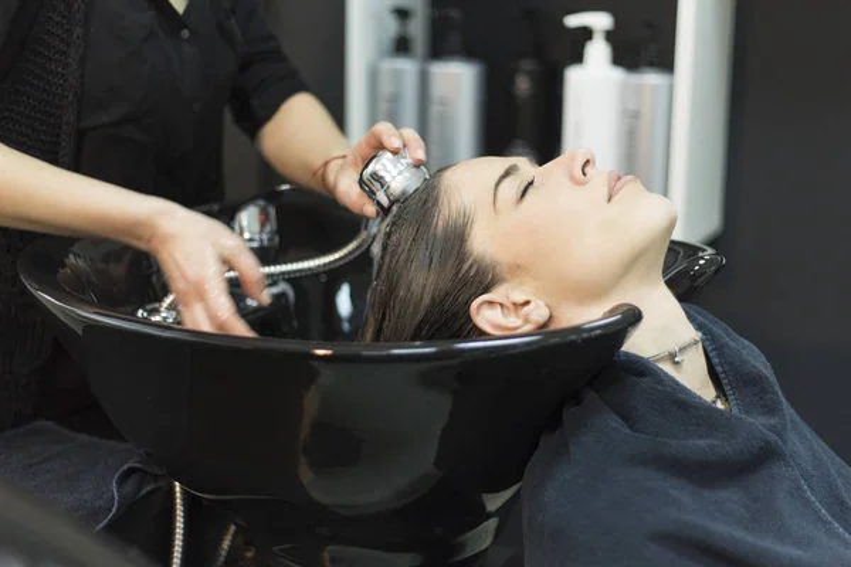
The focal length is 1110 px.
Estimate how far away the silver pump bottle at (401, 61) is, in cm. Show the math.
Edges: (397, 5), (397, 127)
True size ≈ 21.4 cm
Size in pixels = 127 - 5 = 122 px
Depth = focal length · true size / size in pixels = 1110 · 21.4 / 122 = 194.7 cm
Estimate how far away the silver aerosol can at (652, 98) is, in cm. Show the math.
Edges: (654, 23), (645, 186)
True size ≈ 25.9 cm
Size in pixels = √((654 - 645)² + (186 - 23)²) = 163 px
Depth = focal length · true size / size in pixels = 1110 · 25.9 / 163 = 176.4 cm
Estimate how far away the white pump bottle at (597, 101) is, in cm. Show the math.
Edges: (598, 11), (598, 167)
True size ≈ 24.9 cm
Size in pixels = 167 - 11 = 156 px
Depth = focal length · true size / size in pixels = 1110 · 24.9 / 156 = 177.2 cm
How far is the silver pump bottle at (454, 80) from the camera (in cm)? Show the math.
Edges: (456, 8), (454, 163)
True size ≈ 27.0 cm
Size in pixels = √((456 - 454)² + (163 - 8)²) = 155 px
Depth = focal length · true size / size in pixels = 1110 · 27.0 / 155 = 193.4 cm
